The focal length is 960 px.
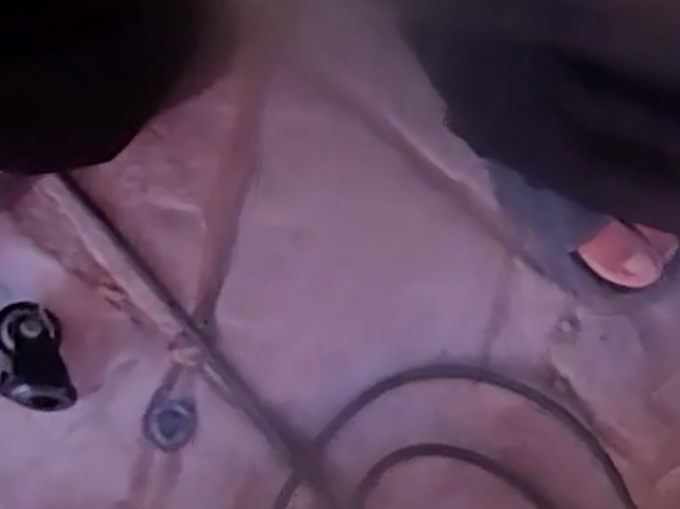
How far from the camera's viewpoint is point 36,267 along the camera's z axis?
1.924 feet

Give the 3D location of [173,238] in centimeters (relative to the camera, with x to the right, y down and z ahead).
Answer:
(-10.1, -1.0, 58.9)

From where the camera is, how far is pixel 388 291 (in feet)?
1.94

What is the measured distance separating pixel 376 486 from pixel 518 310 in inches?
5.36

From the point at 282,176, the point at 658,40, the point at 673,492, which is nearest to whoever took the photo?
the point at 658,40

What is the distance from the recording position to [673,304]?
1.903 feet

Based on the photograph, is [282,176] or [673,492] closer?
[673,492]

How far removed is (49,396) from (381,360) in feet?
0.62

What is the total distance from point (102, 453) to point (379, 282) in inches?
7.51

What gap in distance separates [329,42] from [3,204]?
8.91 inches

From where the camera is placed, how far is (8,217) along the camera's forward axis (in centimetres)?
58.8

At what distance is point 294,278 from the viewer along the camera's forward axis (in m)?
0.59

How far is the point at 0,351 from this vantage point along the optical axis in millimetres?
540

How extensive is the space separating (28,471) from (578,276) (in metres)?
0.34

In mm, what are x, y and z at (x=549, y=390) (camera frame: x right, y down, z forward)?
(125, 81, 566)

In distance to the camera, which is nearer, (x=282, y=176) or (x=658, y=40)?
(x=658, y=40)

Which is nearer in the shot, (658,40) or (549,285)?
(658,40)

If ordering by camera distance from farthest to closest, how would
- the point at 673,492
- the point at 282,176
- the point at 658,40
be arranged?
the point at 282,176 → the point at 673,492 → the point at 658,40

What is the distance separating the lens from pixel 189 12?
0.56 m

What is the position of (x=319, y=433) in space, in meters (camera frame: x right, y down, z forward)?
(-0.012, 0.104, 0.563)

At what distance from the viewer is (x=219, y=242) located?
1.938 feet

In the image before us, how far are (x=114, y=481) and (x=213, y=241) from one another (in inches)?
5.93

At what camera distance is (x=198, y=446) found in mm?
562
